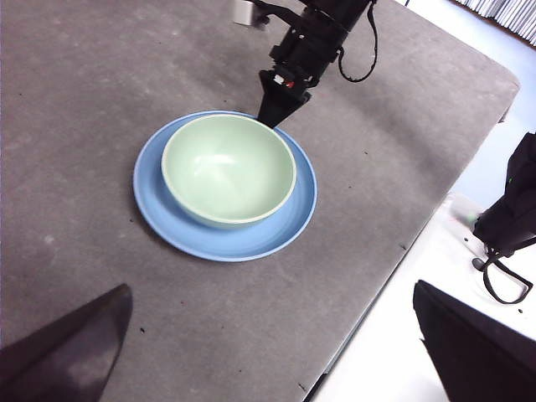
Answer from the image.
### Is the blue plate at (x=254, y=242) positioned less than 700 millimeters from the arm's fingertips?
yes

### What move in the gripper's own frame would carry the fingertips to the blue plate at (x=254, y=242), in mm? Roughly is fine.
24 millimeters to the left, 121 millimeters down, 278 millimeters forward

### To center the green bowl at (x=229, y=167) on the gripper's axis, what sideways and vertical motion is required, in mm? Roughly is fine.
57 millimeters to the left, 56 millimeters down

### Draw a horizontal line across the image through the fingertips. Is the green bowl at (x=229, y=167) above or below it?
above

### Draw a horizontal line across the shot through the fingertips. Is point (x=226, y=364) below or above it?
below

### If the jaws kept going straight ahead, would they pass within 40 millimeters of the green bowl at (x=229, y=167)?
no

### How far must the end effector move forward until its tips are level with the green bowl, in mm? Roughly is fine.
356 millimeters

